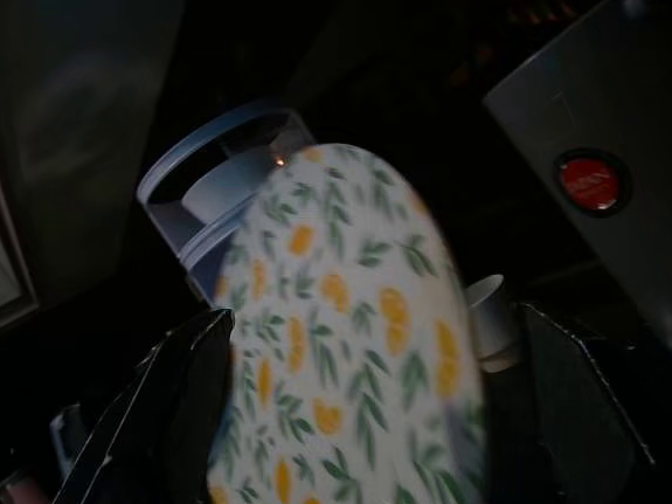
The z-distance from the camera to point (649, 18) is 0.24 metres.
In this photo, of point (417, 374) and point (568, 71), the more distant one is point (568, 71).
Of the pair point (423, 297) and point (168, 166), the one farther out is point (168, 166).
Comparing point (546, 129) and point (395, 405), the smaller distance from the camera belongs to point (395, 405).
From point (546, 129) to point (417, 374) it is 0.20 metres.
Going straight from point (568, 71) to point (423, 297) covers 0.19 metres.
